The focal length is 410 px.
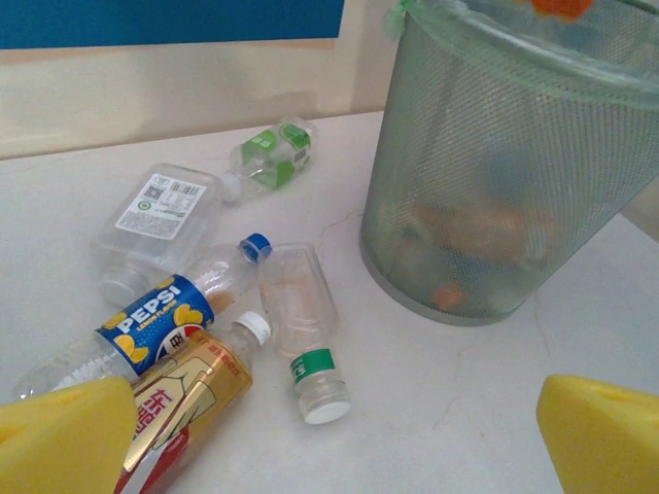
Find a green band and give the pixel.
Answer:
[313,363]

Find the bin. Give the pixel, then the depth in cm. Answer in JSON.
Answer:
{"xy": [515, 185], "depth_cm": 28.8}

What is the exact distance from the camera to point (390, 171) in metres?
0.365

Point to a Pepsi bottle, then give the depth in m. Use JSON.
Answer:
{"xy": [155, 324], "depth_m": 0.316}

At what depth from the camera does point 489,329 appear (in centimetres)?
43.3

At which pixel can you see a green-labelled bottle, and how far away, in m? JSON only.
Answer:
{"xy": [273, 154], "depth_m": 0.499}

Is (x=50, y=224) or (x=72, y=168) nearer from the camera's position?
(x=50, y=224)

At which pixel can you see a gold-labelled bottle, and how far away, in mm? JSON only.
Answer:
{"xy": [191, 395], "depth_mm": 277}

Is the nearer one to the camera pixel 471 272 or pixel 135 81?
pixel 471 272

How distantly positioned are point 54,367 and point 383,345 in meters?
0.275

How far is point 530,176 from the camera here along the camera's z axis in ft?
0.914

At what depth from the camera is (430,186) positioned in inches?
12.79

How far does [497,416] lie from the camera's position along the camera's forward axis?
368 millimetres

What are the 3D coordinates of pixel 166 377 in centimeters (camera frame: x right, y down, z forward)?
(-11.5, 9.2, 28.3)

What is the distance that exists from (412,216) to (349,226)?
0.520ft

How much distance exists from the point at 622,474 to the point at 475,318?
375 mm

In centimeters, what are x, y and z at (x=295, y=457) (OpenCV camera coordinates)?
(-2.8, 16.7, 31.9)

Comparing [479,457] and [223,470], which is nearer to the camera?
[223,470]

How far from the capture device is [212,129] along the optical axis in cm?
60.3

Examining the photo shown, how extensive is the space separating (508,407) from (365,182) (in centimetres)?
33.2

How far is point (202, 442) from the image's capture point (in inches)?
11.33

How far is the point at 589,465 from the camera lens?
77 mm
